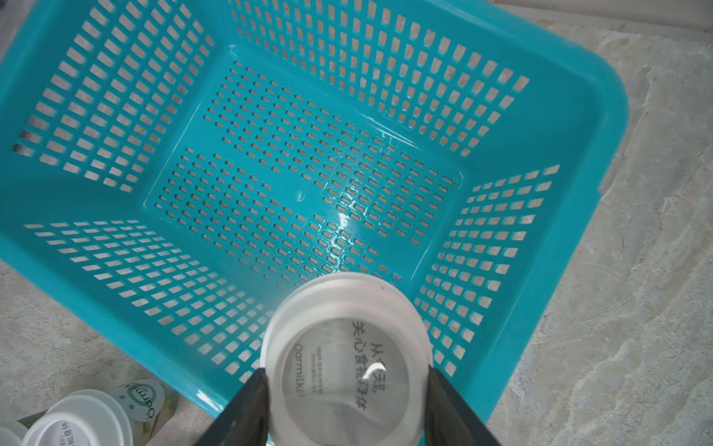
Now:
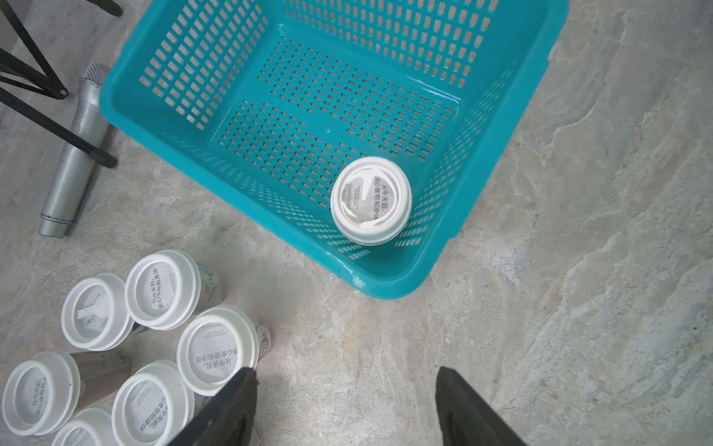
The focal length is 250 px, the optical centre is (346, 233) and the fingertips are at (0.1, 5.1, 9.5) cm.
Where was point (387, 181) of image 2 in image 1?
[382, 328]
